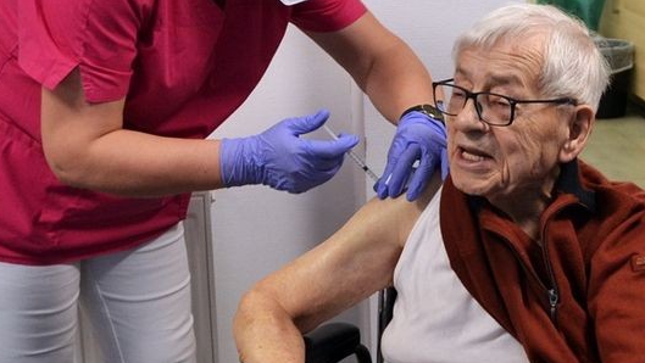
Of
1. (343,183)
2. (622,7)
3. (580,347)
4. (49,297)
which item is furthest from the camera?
(622,7)

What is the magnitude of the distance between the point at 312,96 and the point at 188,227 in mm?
308

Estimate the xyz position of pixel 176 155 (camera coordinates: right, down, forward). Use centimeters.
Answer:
(-18, -3, 175)

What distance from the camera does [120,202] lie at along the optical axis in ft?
6.23

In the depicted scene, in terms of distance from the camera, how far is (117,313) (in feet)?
6.61

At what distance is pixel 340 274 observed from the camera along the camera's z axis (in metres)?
1.81

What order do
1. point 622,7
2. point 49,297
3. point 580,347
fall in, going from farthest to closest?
point 622,7, point 49,297, point 580,347

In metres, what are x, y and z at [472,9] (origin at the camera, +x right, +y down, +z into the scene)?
(0.24, -0.28, 2.30)

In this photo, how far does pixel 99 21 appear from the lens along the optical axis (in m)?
1.69

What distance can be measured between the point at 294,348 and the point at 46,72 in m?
0.43

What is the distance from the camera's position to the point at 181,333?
206 centimetres

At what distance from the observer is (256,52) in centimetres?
194

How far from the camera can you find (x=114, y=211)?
6.27 feet

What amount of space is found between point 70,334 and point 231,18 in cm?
48

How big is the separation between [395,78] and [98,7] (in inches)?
19.8

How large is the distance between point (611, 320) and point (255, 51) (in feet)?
2.11

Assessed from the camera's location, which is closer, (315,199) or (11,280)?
(11,280)

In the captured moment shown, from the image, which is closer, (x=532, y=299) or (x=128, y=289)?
(x=532, y=299)

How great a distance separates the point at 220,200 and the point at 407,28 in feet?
1.43

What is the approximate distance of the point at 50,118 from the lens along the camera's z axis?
172 cm

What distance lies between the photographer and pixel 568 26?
1664 mm

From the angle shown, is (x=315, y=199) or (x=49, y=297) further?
(x=315, y=199)

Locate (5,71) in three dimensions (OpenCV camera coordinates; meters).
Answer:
(-0.40, -0.14, 1.83)
